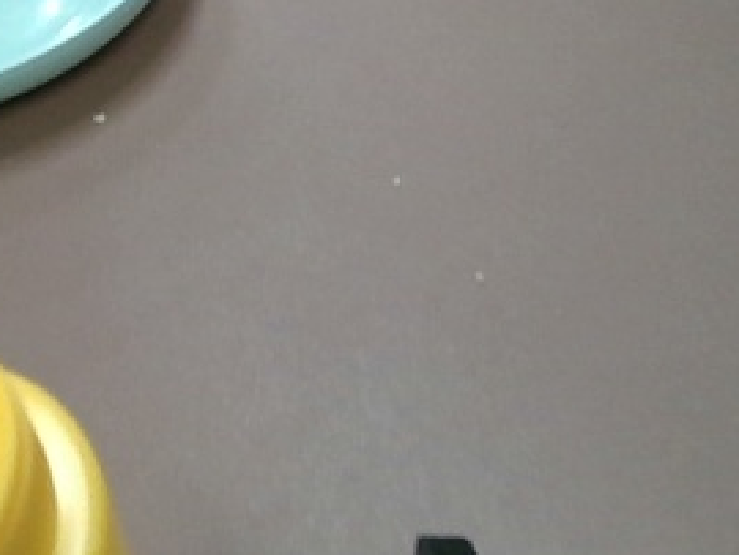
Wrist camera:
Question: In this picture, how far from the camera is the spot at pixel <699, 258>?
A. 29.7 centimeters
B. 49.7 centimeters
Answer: A

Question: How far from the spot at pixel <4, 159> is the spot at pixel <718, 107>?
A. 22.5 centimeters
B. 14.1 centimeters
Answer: A

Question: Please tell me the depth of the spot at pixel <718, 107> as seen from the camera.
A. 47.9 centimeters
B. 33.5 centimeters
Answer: B

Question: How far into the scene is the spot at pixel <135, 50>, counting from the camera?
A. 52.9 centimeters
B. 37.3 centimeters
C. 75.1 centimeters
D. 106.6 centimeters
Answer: B

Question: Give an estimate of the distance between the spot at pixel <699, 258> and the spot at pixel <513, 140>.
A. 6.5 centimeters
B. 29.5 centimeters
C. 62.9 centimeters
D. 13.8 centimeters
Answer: A

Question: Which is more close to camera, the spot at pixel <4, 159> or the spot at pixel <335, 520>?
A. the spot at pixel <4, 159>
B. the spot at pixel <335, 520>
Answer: B

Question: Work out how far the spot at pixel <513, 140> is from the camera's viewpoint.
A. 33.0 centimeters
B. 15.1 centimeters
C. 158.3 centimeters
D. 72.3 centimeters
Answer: A

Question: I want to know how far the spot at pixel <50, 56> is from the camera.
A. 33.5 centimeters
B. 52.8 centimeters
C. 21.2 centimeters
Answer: A

